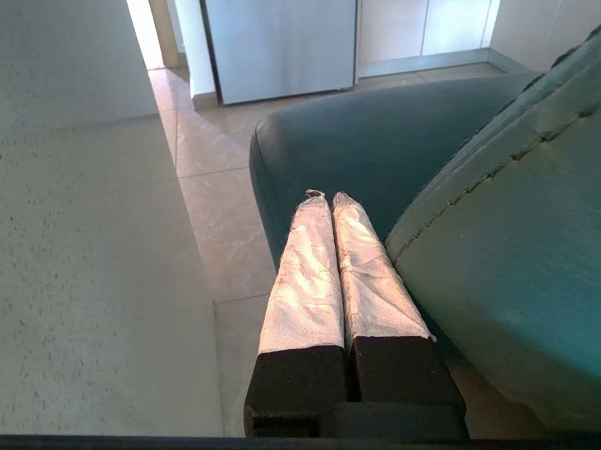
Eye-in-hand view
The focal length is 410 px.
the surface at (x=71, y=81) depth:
0.3 meters
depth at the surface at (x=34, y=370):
0.2 meters
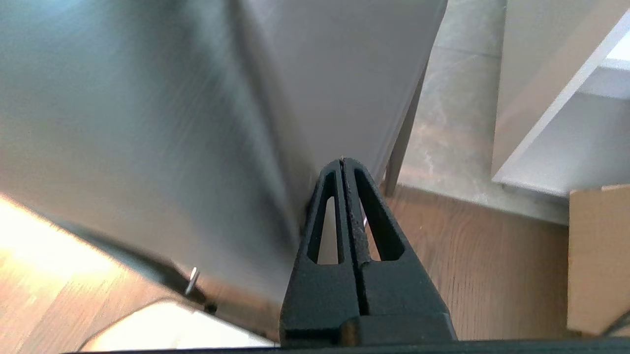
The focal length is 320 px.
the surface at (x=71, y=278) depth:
0.9 meters
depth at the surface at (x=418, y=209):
0.9 meters
